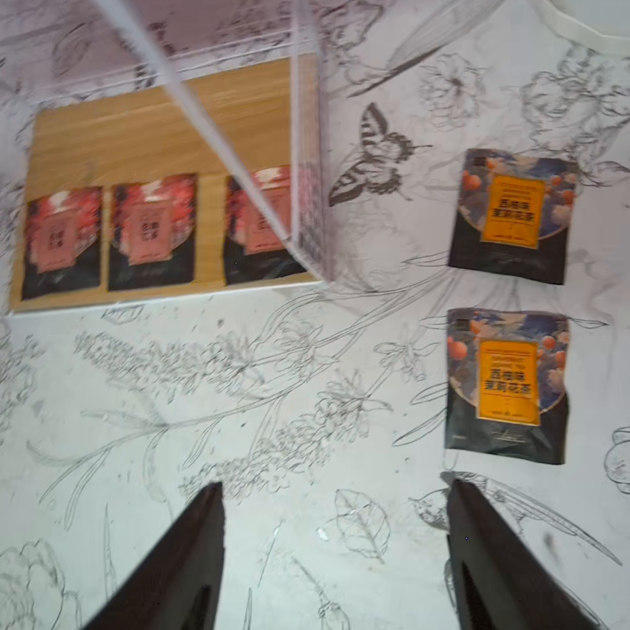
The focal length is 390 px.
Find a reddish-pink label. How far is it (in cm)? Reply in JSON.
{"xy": [148, 228], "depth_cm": 32.6}
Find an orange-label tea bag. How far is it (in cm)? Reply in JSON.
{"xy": [508, 359], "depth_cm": 25.9}
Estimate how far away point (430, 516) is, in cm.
25.6
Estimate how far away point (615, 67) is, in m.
0.291
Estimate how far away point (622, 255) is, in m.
0.264
